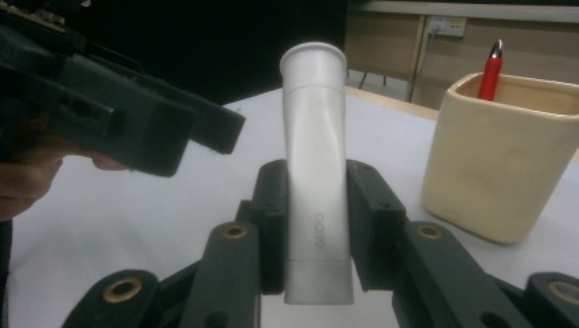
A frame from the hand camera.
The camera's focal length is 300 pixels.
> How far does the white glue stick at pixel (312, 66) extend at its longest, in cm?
It measures roughly 7.5 cm.
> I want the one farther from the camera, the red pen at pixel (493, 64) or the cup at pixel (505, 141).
I'd go with the red pen.
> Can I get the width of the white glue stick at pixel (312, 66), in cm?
1.5 cm, roughly.
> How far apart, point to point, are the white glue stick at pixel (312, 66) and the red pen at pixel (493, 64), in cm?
Roughly 22.4 cm.
